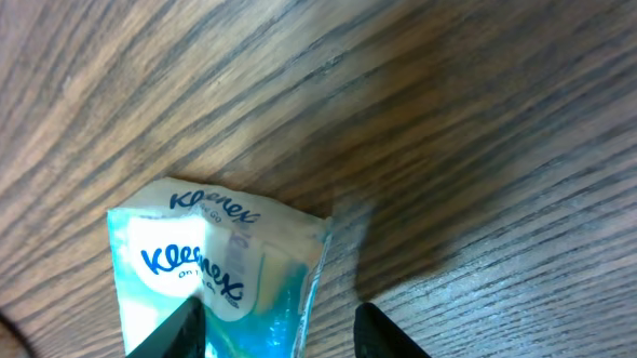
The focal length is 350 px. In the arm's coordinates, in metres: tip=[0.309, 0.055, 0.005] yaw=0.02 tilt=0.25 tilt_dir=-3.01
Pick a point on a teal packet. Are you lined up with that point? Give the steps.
Teal packet: at (211, 242)
Going straight down, the gripper lands at: (287, 319)
Error right in the picture: about -0.017 m
Error up in the picture: about 0.025 m
Picture right, in the arm's axes = (cos(yaw), sin(yaw)) = (cos(0.02), sin(0.02)) = (1.000, 0.020)
Picture up, in the arm's axes = (-sin(yaw), cos(yaw)) = (-0.020, 1.000)
Move = error right * picture right + error up * picture up = -0.017 * (1.000, 0.020) + 0.025 * (-0.020, 1.000) = (-0.018, 0.025) m
Target = tip + move = (0.309, 0.055) + (-0.018, 0.025) = (0.291, 0.080) m
Length of the move = sqrt((-0.018)^2 + 0.025^2) = 0.031 m
Lined up (within 0.02 m)? 0.031 >= 0.02, so no
